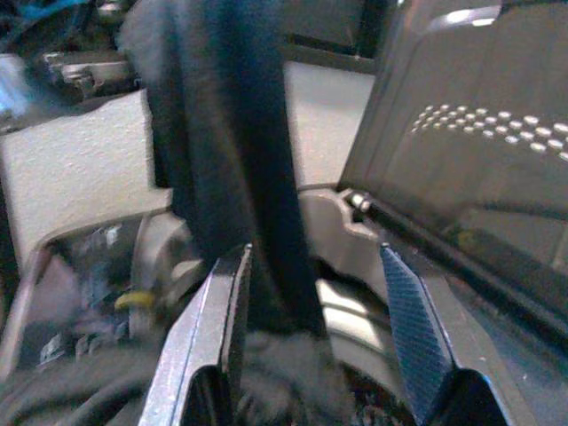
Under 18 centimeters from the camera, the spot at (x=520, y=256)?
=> no
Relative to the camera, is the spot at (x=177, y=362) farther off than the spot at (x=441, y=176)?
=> no
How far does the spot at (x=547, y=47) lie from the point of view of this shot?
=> roughly 28.8 centimeters
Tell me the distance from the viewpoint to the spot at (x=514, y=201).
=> roughly 32.1 centimeters
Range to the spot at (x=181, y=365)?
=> roughly 6.7 centimeters
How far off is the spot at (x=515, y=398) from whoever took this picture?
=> roughly 6.2 centimeters
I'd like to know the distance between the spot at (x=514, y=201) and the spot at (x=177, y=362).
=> roughly 34.2 centimeters
